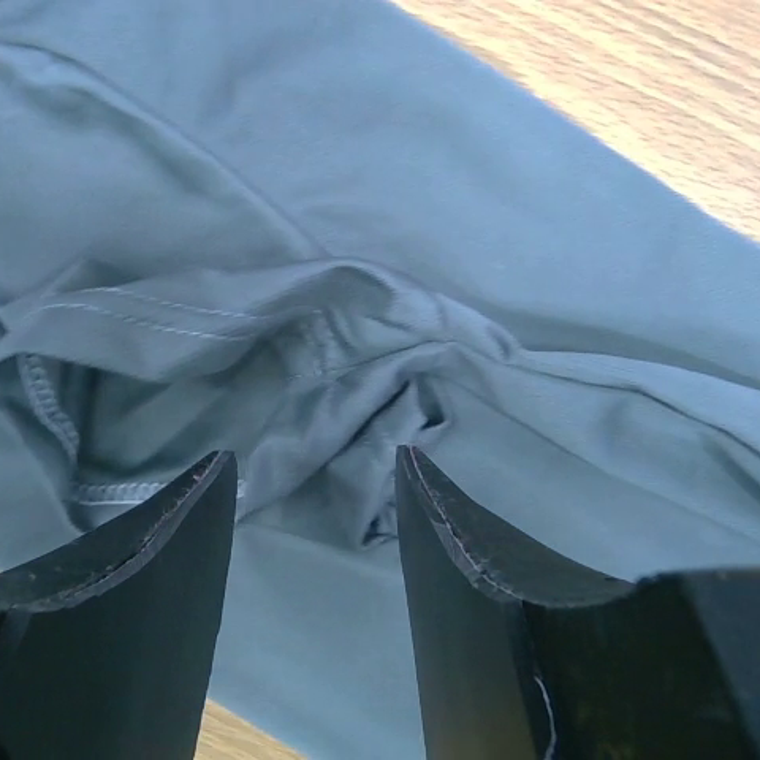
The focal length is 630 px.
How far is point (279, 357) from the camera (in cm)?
19.8
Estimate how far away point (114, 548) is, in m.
0.087
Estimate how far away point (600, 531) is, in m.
0.200
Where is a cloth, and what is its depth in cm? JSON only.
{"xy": [274, 230], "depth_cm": 20.0}
